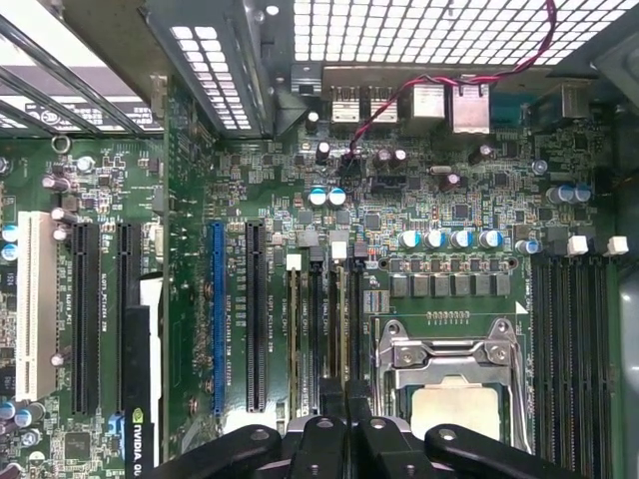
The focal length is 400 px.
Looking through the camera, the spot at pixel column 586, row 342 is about 20.0 centimeters away.
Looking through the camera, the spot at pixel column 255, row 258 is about 18.9 centimeters away.
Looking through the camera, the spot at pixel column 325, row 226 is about 19.8 centimeters away.
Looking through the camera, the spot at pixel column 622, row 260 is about 20.2 centimeters away.
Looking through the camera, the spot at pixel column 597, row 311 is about 19.8 centimeters away.
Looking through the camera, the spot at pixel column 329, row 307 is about 19.4 centimeters away.
